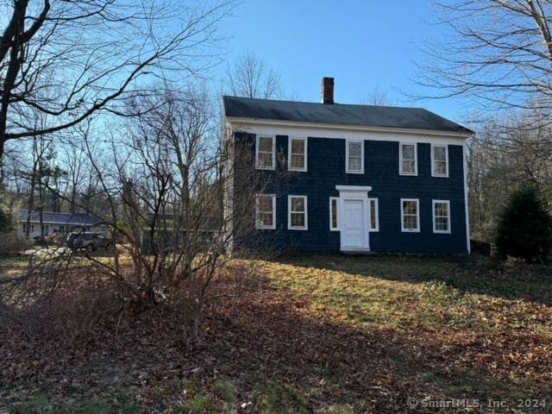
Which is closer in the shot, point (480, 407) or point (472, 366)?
point (480, 407)

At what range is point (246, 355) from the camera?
5617mm

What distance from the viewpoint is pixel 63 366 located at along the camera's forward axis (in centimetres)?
527

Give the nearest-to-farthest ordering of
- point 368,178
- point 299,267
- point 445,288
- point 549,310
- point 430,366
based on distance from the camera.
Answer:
1. point 430,366
2. point 549,310
3. point 445,288
4. point 299,267
5. point 368,178

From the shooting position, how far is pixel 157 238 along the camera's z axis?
6.77 metres

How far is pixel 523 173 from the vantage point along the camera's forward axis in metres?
11.7

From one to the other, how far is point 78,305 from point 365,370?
4.00m

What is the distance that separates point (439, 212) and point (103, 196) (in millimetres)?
15184

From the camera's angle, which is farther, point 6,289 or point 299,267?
point 299,267

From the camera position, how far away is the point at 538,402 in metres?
4.28

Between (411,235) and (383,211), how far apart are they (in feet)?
5.18

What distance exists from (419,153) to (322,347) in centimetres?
1415

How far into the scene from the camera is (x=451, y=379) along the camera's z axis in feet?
16.0

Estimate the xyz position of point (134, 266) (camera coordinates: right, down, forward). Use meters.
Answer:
(-2.22, 0.94, 6.80)

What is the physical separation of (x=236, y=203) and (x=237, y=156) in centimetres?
82

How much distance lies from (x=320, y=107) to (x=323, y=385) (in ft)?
54.3

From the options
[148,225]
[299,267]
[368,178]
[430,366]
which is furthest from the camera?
[368,178]

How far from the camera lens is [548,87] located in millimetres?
6855

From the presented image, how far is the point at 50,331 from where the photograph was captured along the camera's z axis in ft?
19.8

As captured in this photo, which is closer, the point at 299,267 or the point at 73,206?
the point at 73,206

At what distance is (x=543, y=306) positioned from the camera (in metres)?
8.66

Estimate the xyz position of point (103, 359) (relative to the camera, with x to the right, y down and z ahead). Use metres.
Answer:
(-2.19, 1.93, 5.49)

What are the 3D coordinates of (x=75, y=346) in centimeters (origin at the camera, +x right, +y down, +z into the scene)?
(-269, 187, 582)
